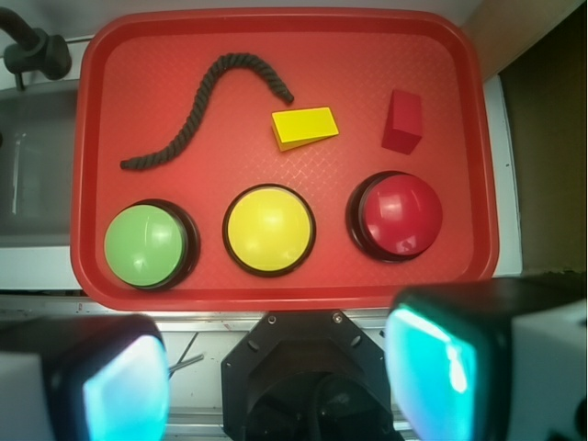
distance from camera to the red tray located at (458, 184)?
The camera is 30.1cm from the red tray located at (458, 184).
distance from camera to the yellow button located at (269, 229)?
The camera is 25.8cm from the yellow button located at (269, 229).
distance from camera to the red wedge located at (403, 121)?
The camera is 28.3cm from the red wedge located at (403, 121).
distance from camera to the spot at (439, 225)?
The camera is 26.6cm from the spot at (439, 225).
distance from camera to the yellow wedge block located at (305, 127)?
The camera is 28.6cm from the yellow wedge block located at (305, 127).
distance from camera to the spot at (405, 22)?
The camera is 30.1cm from the spot at (405, 22).
